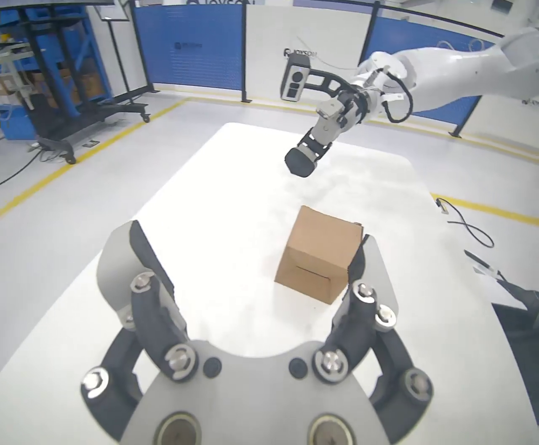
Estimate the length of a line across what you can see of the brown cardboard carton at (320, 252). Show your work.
Physical size ≈ 10.7 cm
Edge pixels: (305, 294), (333, 217)
Apparent size = √((333 − 305)² + (294 − 217)²) = 82 px
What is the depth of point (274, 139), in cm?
60.8
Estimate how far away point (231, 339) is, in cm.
22.2
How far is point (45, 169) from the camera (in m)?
1.490
